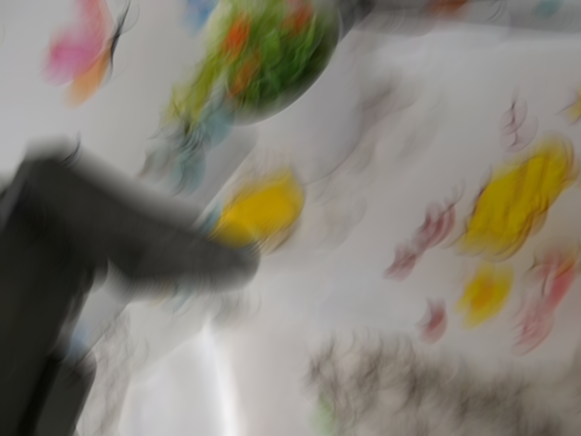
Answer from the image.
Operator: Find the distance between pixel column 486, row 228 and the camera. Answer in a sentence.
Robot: By my estimate, pixel column 486, row 228 is 495 millimeters from the camera.
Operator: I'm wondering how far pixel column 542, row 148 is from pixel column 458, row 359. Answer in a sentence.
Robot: Pixel column 458, row 359 and pixel column 542, row 148 sit about 166 millimeters from each other.
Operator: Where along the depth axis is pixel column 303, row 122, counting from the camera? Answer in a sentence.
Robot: From the viewpoint of this photo, pixel column 303, row 122 is 632 millimeters away.
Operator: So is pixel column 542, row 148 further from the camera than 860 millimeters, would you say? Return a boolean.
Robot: false
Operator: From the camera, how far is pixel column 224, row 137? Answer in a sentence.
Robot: From the lens, pixel column 224, row 137 is about 822 millimeters away.
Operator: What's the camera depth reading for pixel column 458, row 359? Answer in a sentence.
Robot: Looking through the camera, pixel column 458, row 359 is about 473 millimeters away.
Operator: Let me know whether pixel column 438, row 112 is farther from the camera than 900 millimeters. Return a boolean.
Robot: false
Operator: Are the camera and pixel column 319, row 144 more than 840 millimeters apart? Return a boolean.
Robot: false
